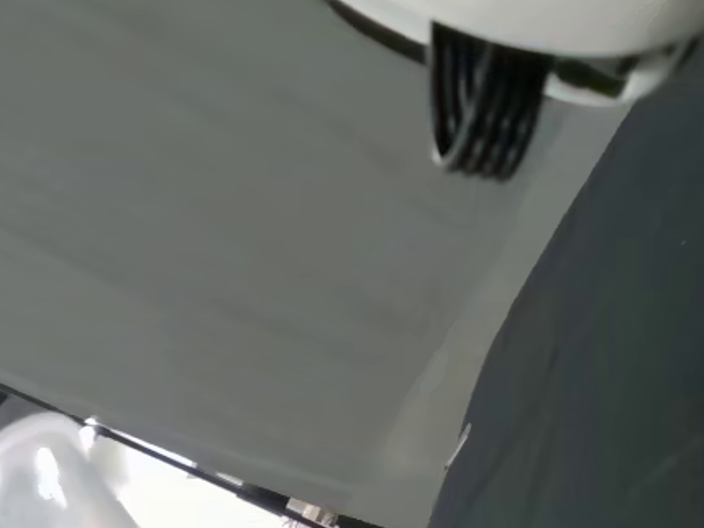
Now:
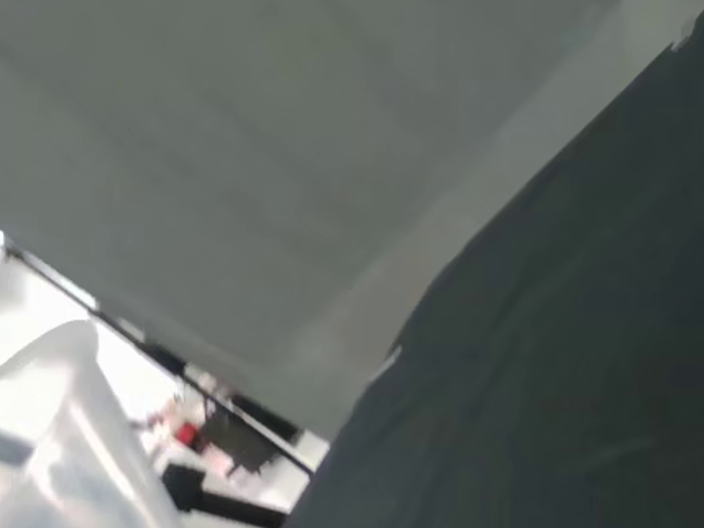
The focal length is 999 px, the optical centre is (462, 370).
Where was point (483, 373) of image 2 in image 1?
[543, 421]
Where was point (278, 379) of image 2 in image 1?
[372, 490]
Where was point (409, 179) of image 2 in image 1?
[447, 266]
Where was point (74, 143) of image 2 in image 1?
[131, 317]
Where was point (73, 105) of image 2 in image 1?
[122, 282]
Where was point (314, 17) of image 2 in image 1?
[320, 140]
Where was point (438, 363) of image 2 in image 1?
[503, 426]
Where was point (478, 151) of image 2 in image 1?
[505, 222]
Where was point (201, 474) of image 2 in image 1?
out of view
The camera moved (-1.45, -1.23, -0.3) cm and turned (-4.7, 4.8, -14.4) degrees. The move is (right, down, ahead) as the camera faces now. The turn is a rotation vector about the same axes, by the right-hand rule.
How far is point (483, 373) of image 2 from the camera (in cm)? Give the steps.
In image 1: (543, 421)
Lens distortion: small
Without the rotation = (543, 421) rotated by (4.7, -4.8, 14.4) degrees = (455, 348)
Shift in x = 455 - 483 = -28 px
Pixels from centre = 455 - 462 = -7 px
Depth = (focal length * move right - pixels from centre * move ahead) / shift = (999 * (-1.45) - (-7) * (-0.3)) / (-28) = (-1448.55 - 2.1) / (-28) = -1450.65 / (-28) = 51.8 cm
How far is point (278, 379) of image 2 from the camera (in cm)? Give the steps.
In image 1: (372, 490)
Lens distortion: small
Without the rotation = (372, 490) rotated by (4.7, -4.8, 14.4) degrees = (271, 372)
Shift in x = 271 - 278 = -7 px, too small to triangulate
Depth by eye ~ 227.5 cm
